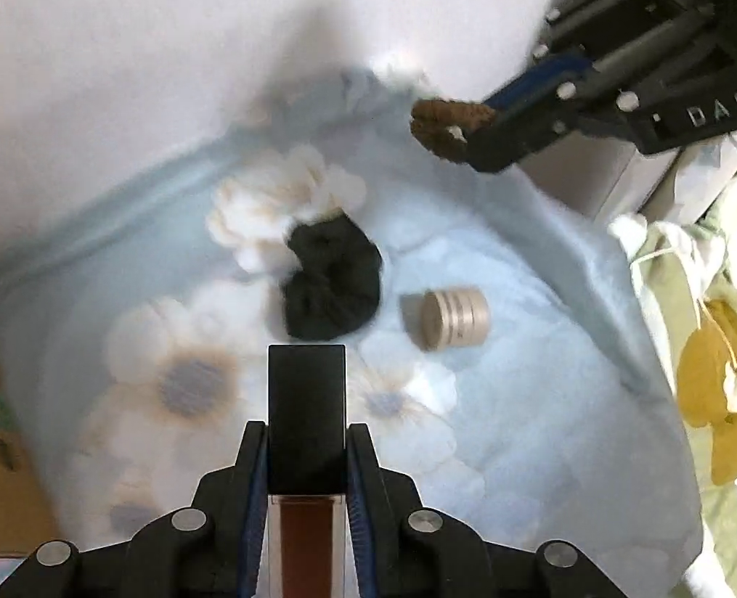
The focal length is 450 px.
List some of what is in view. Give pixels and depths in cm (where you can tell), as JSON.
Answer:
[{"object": "clear glossy lip-gloss tube", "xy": [307, 505]}, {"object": "soft black cloth scrunchie", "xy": [332, 283], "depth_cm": 27.0}, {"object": "pale blue floral blanket", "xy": [525, 424]}]

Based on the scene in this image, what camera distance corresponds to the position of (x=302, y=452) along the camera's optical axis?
106 mm

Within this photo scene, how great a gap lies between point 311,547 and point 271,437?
31mm

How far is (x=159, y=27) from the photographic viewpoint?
18.2 cm

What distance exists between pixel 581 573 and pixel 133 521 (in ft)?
0.789

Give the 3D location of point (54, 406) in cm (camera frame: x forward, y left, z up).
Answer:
(22.2, 19.4, -6.3)

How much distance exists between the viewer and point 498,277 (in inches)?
11.96

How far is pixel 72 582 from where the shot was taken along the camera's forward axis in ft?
0.169

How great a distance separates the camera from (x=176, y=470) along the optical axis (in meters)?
0.229

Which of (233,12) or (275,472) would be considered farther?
(233,12)

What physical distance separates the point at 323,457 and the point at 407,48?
1.057ft

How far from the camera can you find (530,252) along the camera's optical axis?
30.3 cm

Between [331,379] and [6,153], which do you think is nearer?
[331,379]

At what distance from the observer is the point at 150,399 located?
0.242m

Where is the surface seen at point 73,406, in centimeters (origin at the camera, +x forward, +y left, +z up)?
(22.7, 18.1, -6.3)

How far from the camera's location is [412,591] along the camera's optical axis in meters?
0.065

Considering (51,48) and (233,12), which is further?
(233,12)

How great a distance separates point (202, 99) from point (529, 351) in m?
0.262
